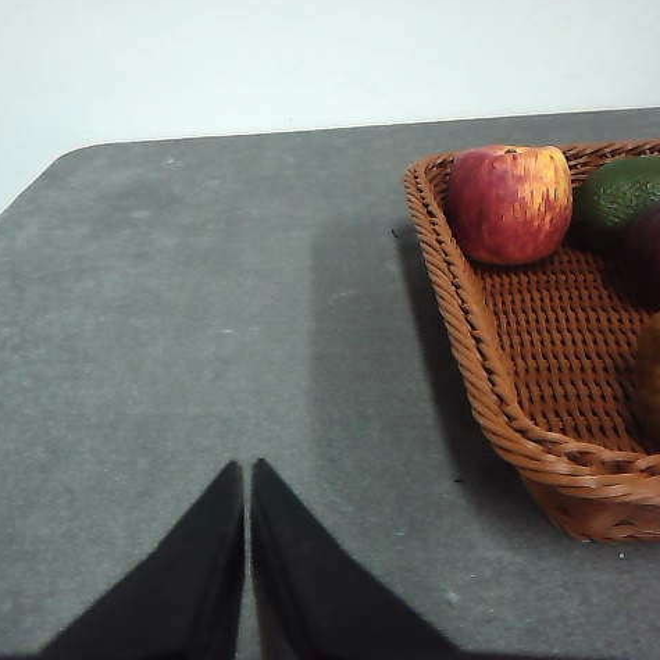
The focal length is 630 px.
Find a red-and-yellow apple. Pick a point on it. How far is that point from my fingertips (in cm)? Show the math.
Where the fingertips would meet: pixel (253, 478), depth ≈ 12.3 cm
Red-and-yellow apple: pixel (507, 191), depth ≈ 35.4 cm
Ahead = object depth - fingertip depth = 35.4 - 12.3 = 23.1 cm
Right of the fingertips ≈ 14.4 cm
Down from the fingertips ≈ -10.6 cm
Distance = sqrt(ahead^2 + right^2 + down^2) = sqrt(23.1^2 + 14.4^2 + (-10.6)^2) = 29.2 cm
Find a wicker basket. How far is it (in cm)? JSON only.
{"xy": [545, 334], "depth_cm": 33.1}
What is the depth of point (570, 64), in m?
0.66
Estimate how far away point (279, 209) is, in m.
0.53
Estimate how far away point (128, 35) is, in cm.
66.7
